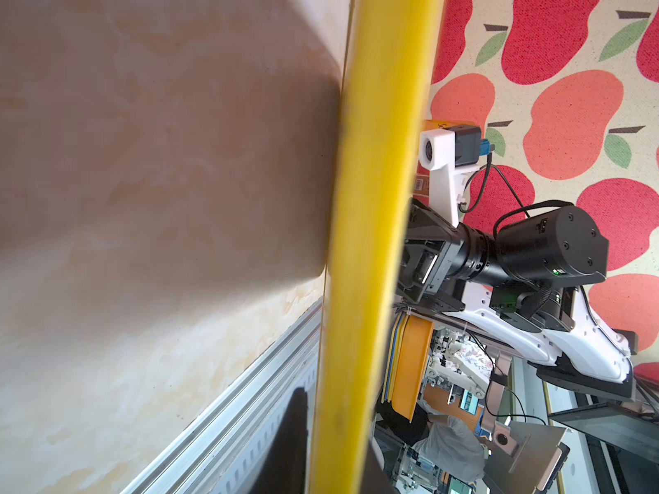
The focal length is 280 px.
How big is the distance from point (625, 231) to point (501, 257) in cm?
50.0

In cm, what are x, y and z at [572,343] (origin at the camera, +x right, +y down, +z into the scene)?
(31.1, 11.6, 36.3)

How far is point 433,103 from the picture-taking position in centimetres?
65.2

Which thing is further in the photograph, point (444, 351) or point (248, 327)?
point (444, 351)

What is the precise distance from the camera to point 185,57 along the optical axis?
14.1 centimetres

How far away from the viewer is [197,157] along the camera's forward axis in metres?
0.16

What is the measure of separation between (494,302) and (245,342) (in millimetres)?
275

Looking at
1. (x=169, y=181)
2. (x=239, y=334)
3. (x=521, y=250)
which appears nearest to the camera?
(x=169, y=181)

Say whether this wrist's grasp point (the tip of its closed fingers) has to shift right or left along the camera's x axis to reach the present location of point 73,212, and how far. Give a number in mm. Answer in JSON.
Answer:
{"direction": "left", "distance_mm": 109}

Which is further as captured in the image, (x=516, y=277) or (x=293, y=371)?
(x=293, y=371)

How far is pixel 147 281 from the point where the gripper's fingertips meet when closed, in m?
0.12

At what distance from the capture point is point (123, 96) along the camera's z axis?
0.401 feet

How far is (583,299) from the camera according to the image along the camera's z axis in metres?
0.33

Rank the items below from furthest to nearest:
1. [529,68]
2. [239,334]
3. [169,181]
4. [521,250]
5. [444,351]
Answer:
1. [444,351]
2. [529,68]
3. [521,250]
4. [239,334]
5. [169,181]

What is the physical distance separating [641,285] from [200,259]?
82.0cm

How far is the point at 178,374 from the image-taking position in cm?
18.8

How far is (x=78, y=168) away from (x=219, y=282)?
0.10m

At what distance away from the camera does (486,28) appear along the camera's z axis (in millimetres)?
561

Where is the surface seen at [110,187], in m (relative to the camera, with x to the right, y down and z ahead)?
(-0.103, -0.026, 0.127)

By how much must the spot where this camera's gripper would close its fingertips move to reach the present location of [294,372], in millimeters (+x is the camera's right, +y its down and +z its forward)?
(-41, 93, 240)

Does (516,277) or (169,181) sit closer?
(169,181)

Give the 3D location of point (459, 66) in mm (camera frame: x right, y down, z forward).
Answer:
(282, -370, 604)

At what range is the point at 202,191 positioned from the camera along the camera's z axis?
169 millimetres

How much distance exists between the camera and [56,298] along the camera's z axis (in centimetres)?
11.9

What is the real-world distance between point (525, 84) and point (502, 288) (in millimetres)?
477

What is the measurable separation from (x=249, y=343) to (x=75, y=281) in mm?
147

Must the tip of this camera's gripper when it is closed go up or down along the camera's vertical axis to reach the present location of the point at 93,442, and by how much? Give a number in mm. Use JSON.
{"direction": "down", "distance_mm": 51}
